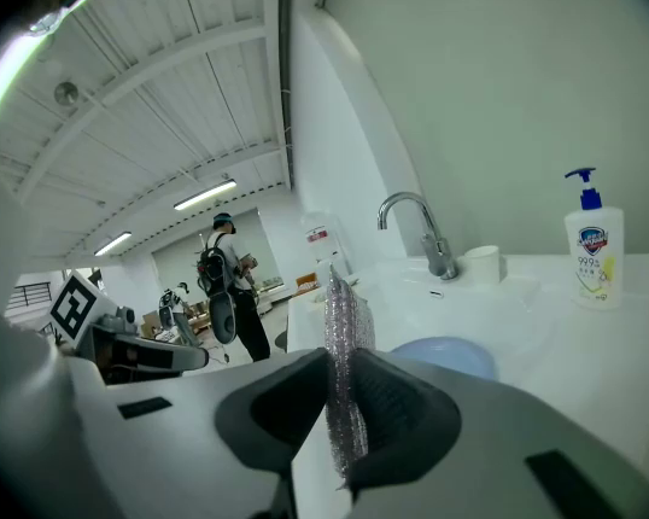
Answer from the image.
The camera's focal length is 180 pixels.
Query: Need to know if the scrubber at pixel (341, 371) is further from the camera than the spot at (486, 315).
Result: no
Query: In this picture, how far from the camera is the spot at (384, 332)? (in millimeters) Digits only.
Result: 552
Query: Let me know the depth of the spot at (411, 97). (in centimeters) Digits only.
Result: 51.1
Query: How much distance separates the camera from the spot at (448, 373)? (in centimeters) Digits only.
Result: 5.9
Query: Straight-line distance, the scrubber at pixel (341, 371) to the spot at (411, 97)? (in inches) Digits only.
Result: 34.1
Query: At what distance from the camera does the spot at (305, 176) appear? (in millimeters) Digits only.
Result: 2287
